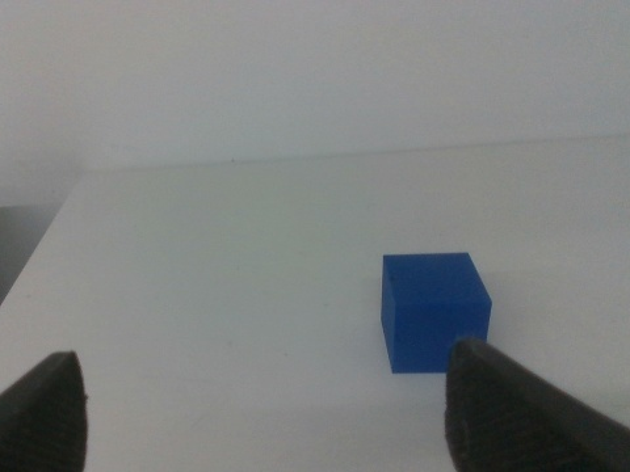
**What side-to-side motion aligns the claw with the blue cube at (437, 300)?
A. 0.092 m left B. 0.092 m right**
B. 0.092 m right

